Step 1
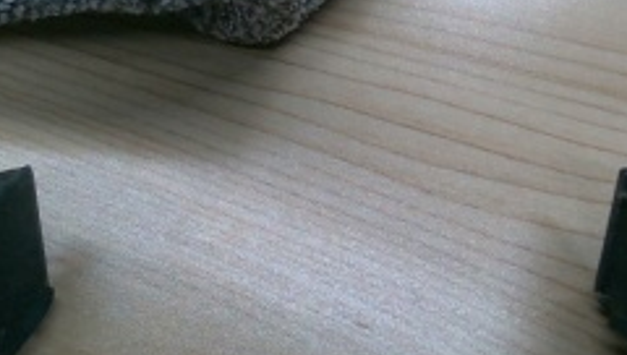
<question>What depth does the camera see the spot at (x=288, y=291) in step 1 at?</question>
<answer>approximately 9.8 cm</answer>
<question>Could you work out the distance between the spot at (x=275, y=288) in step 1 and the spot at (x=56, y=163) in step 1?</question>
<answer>approximately 4.8 cm</answer>
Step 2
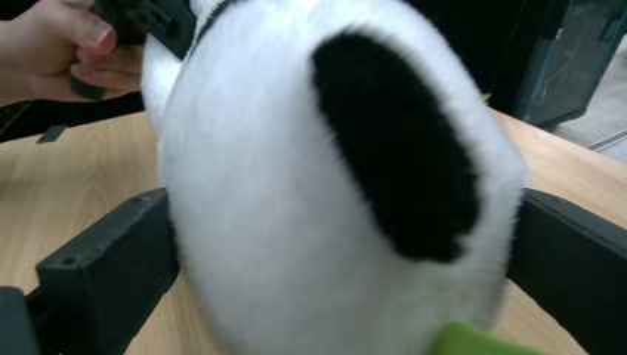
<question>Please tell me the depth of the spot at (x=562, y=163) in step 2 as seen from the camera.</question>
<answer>approximately 31.7 cm</answer>
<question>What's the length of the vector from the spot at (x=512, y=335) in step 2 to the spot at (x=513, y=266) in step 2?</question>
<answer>approximately 14.5 cm</answer>
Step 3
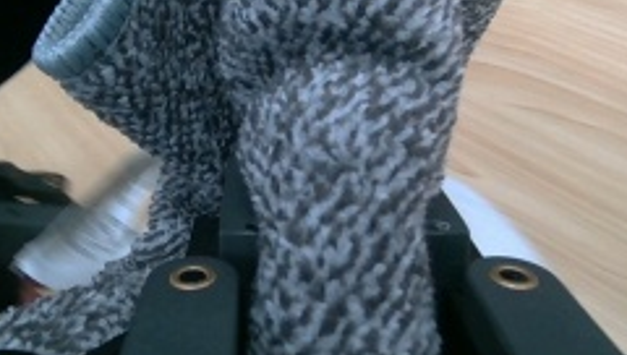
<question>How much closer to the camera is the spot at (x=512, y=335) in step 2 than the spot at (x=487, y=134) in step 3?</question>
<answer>10.6 cm</answer>
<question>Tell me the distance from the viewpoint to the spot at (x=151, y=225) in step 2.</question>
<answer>approximately 7.8 cm</answer>
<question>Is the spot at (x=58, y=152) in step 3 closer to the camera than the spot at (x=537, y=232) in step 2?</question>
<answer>no</answer>
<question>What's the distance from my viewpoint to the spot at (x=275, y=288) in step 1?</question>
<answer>approximately 9.8 cm</answer>
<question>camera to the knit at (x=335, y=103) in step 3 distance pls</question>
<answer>approximately 7.1 cm</answer>
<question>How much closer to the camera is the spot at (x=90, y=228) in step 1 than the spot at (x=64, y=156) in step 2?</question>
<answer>27.2 cm</answer>
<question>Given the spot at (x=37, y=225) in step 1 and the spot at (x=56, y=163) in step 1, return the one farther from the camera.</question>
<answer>the spot at (x=56, y=163) in step 1</answer>
